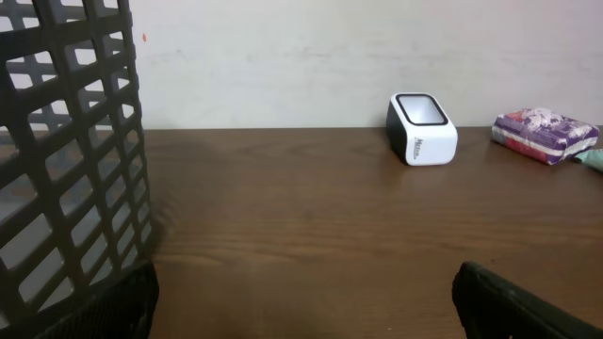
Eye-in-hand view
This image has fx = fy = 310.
Q1. In gripper-forward terms, how far away is the white barcode scanner located at [419, 127] from the tips? Report lengths in centimeters. Digits only.
A1. 39.7

Q2. What left-right shift would put the TCP in line with the white barcode scanner located at [419, 127]? Report lengths in centimeters. Digits only. Count right as positive.
A2. 18.3

